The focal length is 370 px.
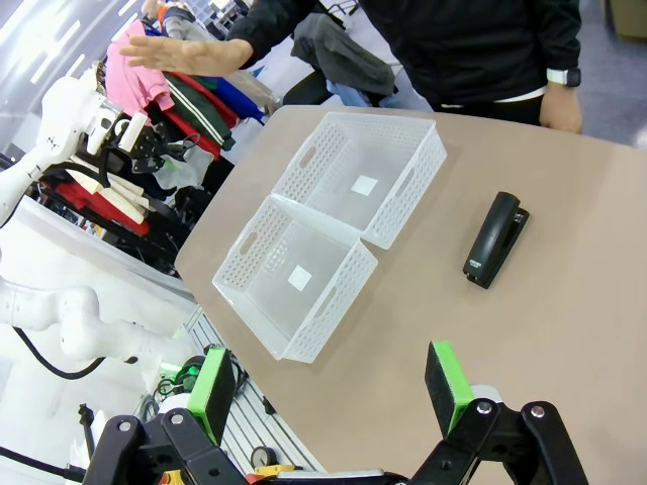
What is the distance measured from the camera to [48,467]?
0.480 m

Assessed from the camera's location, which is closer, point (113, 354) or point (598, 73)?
point (113, 354)

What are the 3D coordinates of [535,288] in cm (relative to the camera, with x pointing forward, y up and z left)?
(39.1, -4.7, -25.5)

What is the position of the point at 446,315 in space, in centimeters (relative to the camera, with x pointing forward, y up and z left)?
(45.4, -8.7, -15.9)

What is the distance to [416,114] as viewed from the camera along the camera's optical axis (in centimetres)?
67.9

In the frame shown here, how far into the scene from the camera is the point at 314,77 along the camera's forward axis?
7.535 ft

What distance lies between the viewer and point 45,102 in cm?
55.9

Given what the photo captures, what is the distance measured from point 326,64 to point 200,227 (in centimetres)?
142.1

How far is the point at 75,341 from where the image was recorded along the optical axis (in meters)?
0.761

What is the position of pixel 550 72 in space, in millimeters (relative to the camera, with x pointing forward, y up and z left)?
(509, 313, -401)

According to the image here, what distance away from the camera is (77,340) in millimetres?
763

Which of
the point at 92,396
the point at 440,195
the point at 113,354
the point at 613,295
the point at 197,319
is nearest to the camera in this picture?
the point at 613,295

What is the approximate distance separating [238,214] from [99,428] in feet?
3.103

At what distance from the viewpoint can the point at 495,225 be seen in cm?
41.6

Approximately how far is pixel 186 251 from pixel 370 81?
157.7 centimetres

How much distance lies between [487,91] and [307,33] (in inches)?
72.20

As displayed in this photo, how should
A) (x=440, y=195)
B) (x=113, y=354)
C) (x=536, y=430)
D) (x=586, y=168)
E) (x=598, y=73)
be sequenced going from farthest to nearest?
(x=598, y=73) → (x=113, y=354) → (x=440, y=195) → (x=586, y=168) → (x=536, y=430)

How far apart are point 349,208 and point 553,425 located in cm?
60.1

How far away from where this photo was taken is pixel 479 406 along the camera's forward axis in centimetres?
9.6

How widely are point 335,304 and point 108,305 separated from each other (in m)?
1.780

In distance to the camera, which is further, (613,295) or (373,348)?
(373,348)

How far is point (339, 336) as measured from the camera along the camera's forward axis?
1.798 feet

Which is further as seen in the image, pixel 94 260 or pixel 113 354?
pixel 94 260
